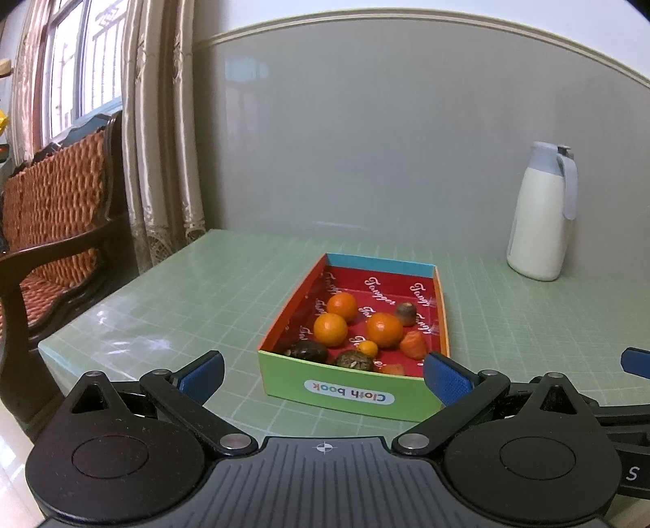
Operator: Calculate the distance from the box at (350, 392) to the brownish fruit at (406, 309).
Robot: around 6.5 in
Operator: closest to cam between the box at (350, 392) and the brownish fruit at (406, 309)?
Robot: the box
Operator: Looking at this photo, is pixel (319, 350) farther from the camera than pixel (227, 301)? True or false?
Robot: false
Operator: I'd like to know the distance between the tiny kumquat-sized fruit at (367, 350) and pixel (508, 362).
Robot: around 7.1 in
